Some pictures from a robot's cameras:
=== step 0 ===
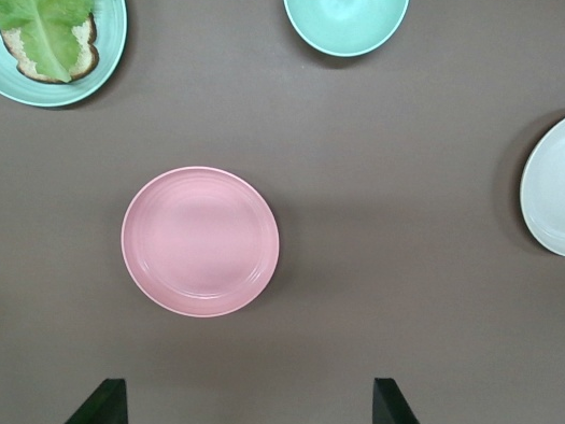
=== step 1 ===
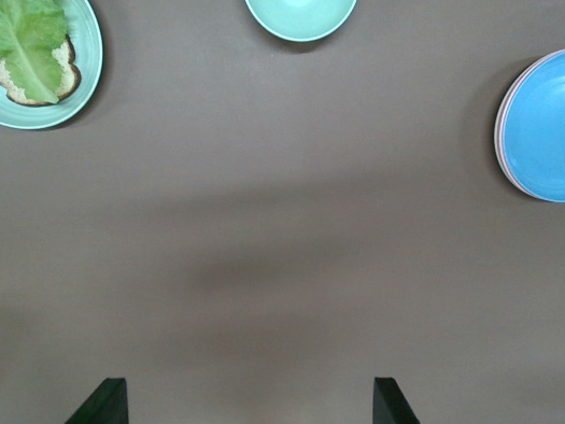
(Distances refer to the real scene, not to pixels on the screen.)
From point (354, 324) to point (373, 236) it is 14.3 cm.
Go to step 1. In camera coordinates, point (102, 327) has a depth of 61.0 cm.
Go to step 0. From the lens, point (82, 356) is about 57.8 cm away.
